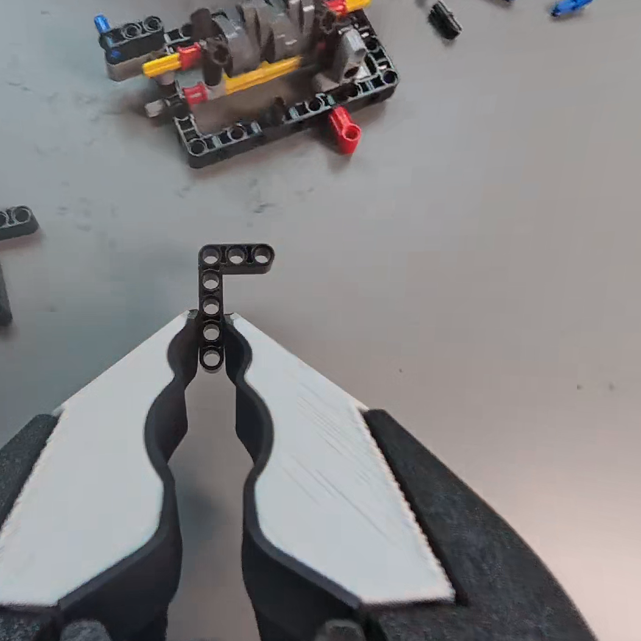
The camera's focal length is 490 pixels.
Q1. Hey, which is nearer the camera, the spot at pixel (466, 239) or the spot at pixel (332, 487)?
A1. The spot at pixel (332, 487).

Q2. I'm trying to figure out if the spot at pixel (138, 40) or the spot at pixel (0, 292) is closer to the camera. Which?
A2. The spot at pixel (0, 292).

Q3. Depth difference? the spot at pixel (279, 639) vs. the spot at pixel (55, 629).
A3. About 9.4cm.

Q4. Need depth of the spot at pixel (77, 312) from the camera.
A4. About 16.0cm.

